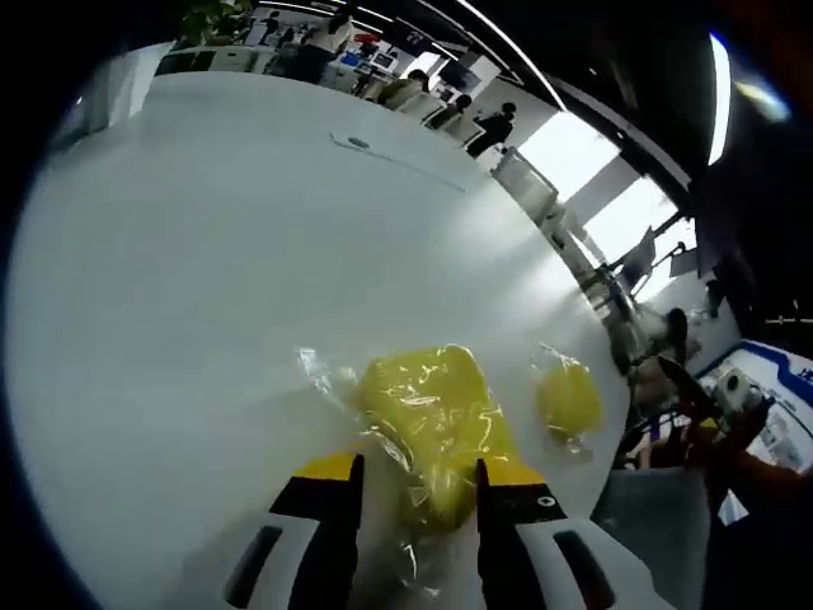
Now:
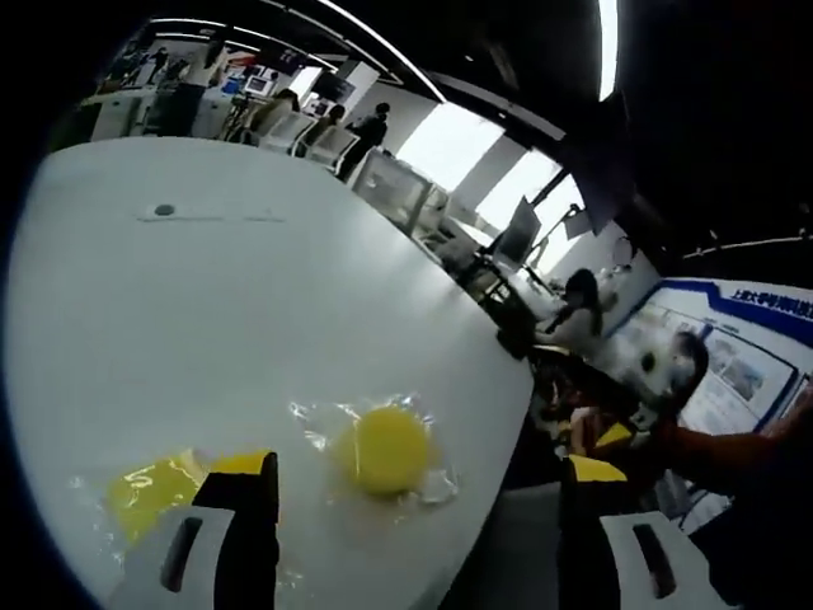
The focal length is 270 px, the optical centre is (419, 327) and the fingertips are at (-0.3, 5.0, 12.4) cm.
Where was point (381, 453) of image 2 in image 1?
[580, 396]
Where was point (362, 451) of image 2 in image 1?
[571, 389]
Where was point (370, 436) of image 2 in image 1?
[574, 380]
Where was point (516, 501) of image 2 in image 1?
[622, 477]
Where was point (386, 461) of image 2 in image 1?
[582, 404]
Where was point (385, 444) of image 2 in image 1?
[581, 392]
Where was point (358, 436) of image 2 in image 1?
[568, 378]
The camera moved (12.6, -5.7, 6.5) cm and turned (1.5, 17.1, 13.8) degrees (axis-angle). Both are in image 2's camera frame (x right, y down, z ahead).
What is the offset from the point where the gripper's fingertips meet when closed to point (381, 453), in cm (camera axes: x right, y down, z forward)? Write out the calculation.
In image 1: (580, 396)
Lens distortion: too large to triangulate
Estimated depth ≈ 19.5 cm
Right of the camera ≈ -3.0 cm
Down from the camera ≈ 9.9 cm
From the fingertips = (right, down, depth) − fingertips = (-3.0, 9.9, 19.5) − (-0.3, 5.0, 12.4) = (-2.7, 4.9, 7.1) cm
Between the fingers? no
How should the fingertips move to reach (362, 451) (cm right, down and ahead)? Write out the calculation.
In image 1: (571, 389)
Lens distortion: too large to triangulate
Estimated depth ≈ 18.9 cm
Right of the camera ≈ -4.4 cm
Down from the camera ≈ 9.6 cm
From the fingertips = (right, down, depth) − fingertips = (-4.4, 9.6, 18.9) − (-0.3, 5.0, 12.4) = (-4.1, 4.6, 6.5) cm
Between the fingers? no
